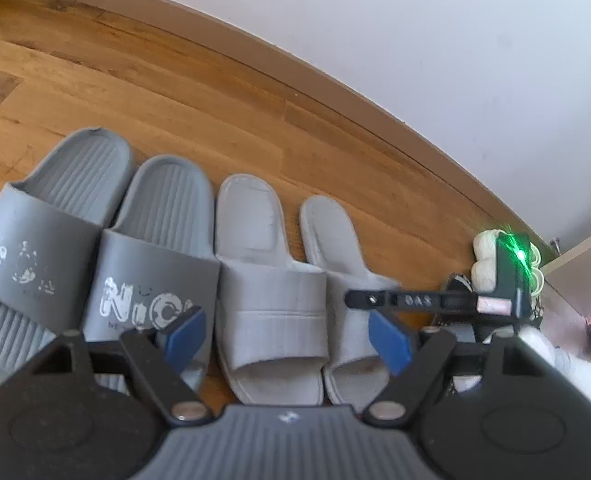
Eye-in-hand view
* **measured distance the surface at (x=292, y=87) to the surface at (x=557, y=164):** 0.78 metres.
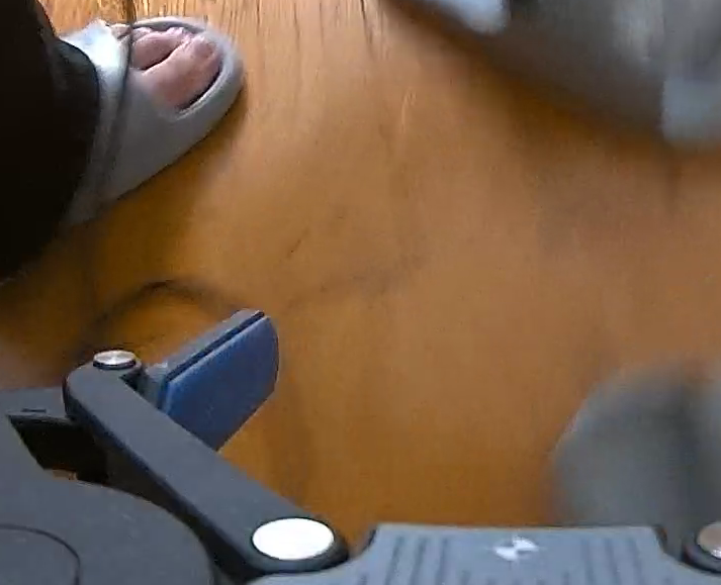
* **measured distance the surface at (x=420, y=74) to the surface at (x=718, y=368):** 0.22 metres.
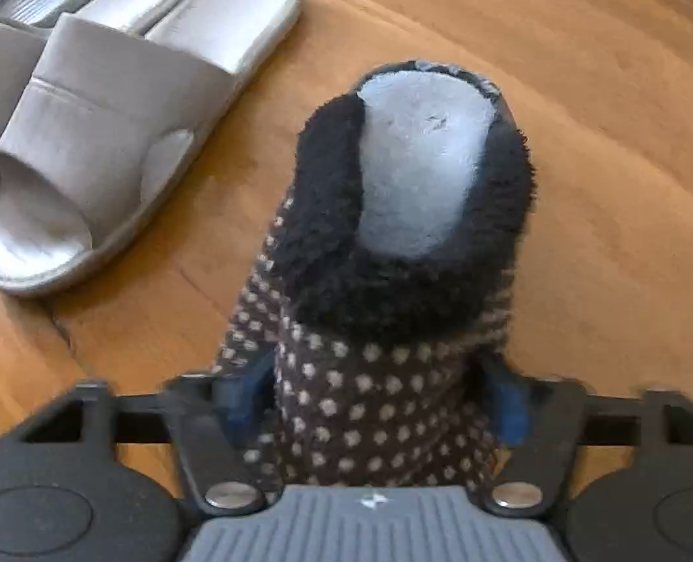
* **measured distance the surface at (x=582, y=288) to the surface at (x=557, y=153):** 0.08 metres.
